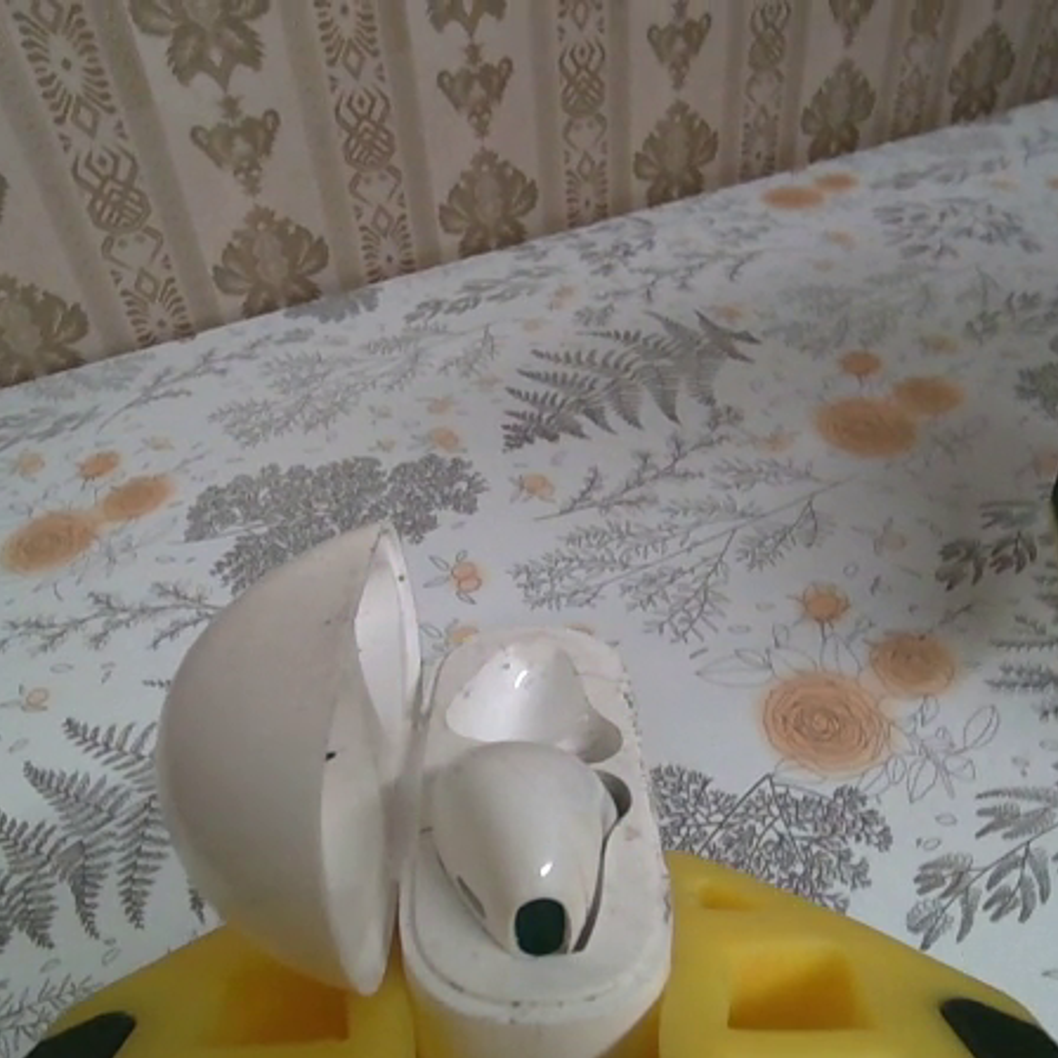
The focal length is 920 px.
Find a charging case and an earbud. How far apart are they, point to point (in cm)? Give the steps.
Charging case: pixel (308, 733), depth ~ 6.2 cm
Earbud: pixel (523, 813), depth ~ 6.4 cm
Gap across the image ~ 1.6 cm
Depth gap = 6.4 - 6.2 = 0.2 cm
Total distance = sqrt(gap across the image**2 + depth gap**2) = sqrt(1.6**2 + 0.2**2) = 1.6 cm
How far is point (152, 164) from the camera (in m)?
0.48
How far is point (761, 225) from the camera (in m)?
0.58
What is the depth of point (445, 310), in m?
0.53
